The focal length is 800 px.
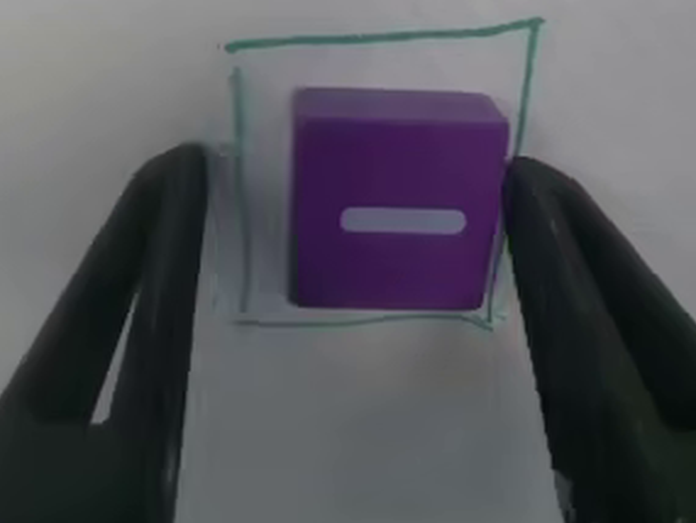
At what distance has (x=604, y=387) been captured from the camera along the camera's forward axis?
0.096 m

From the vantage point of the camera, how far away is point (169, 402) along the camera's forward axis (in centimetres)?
9.6

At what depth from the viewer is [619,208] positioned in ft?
0.433

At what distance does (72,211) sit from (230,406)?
0.150 feet

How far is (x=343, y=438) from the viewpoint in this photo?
15.0 centimetres

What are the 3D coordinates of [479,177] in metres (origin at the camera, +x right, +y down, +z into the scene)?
(0.021, -0.013, 0.127)

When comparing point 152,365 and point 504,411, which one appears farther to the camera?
point 504,411

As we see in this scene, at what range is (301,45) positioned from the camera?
114 mm

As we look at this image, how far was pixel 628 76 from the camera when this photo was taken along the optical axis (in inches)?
4.78

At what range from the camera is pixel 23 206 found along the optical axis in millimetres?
122

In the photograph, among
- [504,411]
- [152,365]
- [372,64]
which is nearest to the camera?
[152,365]

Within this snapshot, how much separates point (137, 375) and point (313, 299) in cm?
3.7

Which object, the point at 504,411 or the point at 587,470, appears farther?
the point at 504,411

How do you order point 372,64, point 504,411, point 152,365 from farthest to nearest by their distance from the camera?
1. point 504,411
2. point 372,64
3. point 152,365

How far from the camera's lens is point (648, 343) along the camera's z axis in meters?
0.106

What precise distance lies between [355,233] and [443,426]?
0.152 ft

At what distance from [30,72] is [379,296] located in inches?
2.48

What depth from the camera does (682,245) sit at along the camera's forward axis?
0.448ft

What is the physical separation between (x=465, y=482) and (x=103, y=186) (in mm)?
89

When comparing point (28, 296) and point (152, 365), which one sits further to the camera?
point (28, 296)

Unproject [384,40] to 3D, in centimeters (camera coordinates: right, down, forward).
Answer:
(0.5, -3.2, 11.5)

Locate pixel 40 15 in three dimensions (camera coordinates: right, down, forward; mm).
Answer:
(-44, -35, 108)

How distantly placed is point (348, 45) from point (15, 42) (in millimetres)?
48
